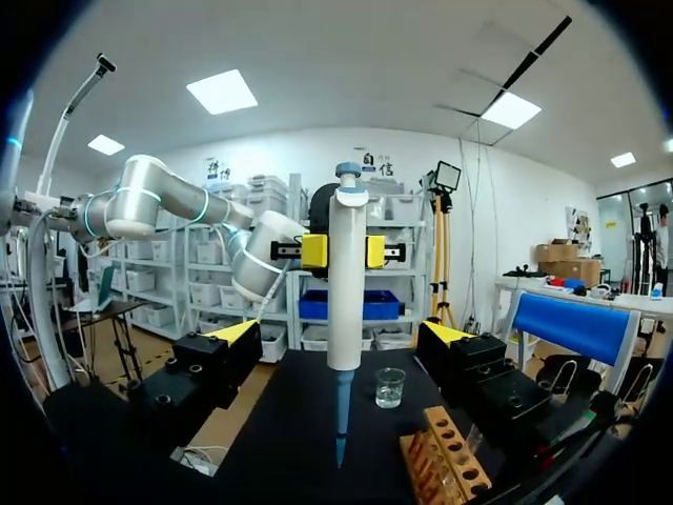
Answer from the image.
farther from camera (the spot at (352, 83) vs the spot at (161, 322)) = spot at (161, 322)
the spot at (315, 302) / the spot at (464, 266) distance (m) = 1.81
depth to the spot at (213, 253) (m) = 1.93
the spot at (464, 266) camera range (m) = 2.38
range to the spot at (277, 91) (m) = 1.72
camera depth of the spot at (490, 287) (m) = 2.37
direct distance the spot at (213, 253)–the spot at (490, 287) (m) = 3.25
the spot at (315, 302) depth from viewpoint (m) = 1.78
